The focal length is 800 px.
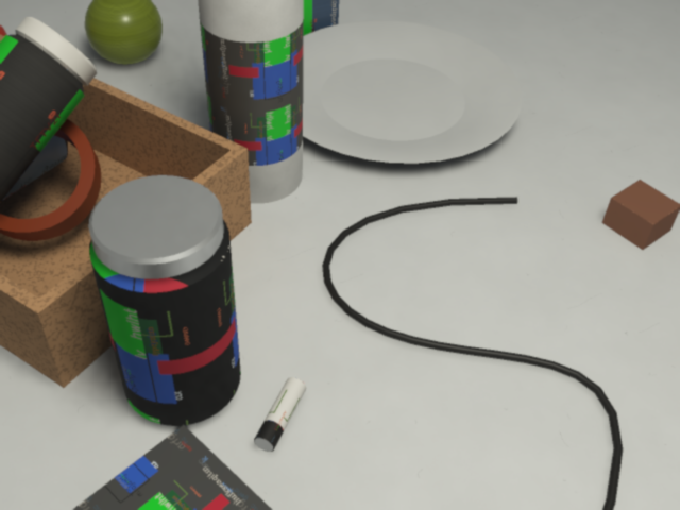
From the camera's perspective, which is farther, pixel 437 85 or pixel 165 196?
pixel 437 85

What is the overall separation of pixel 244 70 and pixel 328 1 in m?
0.287

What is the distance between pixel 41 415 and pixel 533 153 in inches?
18.49

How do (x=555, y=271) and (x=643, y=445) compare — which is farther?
(x=555, y=271)

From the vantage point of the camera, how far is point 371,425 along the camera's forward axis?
20.48 inches

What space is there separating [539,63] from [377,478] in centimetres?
52.2

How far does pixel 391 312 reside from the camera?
59.0cm

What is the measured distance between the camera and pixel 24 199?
25.92 inches

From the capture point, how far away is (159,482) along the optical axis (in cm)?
41.4

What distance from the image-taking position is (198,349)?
462mm

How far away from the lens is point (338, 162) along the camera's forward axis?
2.340ft

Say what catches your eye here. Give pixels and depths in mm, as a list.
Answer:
- jar (168, 296): 424 mm
- plate (404, 91): 789 mm
- battery (279, 414): 507 mm

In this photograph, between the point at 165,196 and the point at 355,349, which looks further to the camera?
the point at 355,349

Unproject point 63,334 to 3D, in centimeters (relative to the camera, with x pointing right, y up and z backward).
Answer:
(-17.5, -5.0, -50.7)

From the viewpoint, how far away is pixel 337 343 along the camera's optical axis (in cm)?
56.7

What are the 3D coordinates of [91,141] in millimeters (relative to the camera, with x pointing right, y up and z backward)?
(-217, 99, -702)

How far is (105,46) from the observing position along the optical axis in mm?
774

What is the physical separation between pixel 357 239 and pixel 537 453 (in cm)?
22.2
